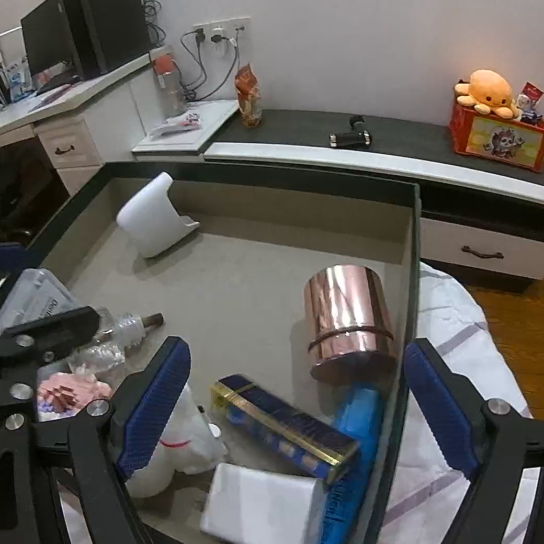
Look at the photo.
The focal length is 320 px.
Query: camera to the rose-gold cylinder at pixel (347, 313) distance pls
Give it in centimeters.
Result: About 15.4 cm
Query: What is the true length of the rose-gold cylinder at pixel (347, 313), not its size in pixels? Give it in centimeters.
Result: About 6.1 cm
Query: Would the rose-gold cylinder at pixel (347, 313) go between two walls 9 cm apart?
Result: Yes
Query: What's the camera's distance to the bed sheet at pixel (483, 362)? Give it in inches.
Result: About 6.6 in
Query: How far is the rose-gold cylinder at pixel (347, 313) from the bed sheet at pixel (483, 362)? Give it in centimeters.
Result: About 10.0 cm
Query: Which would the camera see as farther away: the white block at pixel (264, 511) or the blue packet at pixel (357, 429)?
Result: The blue packet
